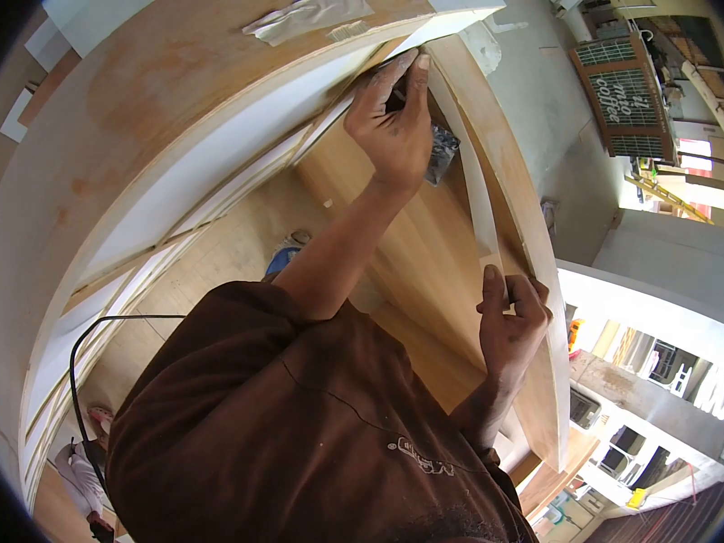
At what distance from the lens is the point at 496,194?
0.882ft

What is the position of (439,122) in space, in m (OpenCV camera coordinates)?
(0.079, -0.155, 0.251)

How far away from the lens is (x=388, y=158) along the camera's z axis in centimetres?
25.0

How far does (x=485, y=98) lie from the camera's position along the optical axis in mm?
221

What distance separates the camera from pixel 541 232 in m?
0.286

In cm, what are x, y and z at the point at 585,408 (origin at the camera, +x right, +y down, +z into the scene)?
(223.1, 140.7, 185.6)

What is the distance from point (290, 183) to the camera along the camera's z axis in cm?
113.1

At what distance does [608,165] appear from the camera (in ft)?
7.031

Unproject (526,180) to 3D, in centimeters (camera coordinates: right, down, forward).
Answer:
(18.5, -10.4, 26.2)

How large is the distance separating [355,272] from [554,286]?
11.20 inches

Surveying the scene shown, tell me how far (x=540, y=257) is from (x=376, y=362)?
0.263 m

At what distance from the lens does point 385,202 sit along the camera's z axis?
287mm

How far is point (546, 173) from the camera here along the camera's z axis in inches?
75.64

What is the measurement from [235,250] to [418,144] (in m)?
1.099

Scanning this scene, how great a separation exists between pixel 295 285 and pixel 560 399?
23.42 inches

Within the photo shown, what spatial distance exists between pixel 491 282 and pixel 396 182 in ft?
0.466

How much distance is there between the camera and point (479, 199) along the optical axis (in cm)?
26.2

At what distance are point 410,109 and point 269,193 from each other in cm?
103.0
